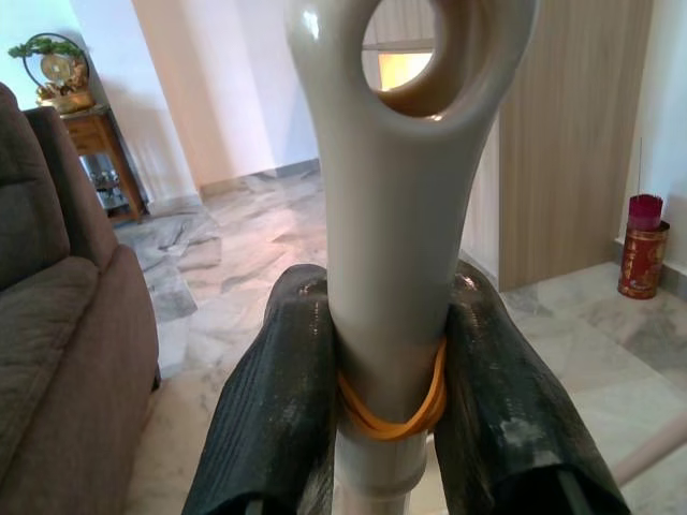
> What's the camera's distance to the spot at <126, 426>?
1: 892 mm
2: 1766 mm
1: 892 mm
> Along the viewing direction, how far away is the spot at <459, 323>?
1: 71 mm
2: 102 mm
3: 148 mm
1: 71 mm
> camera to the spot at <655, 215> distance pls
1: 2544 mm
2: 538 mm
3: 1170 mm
3: 1170 mm
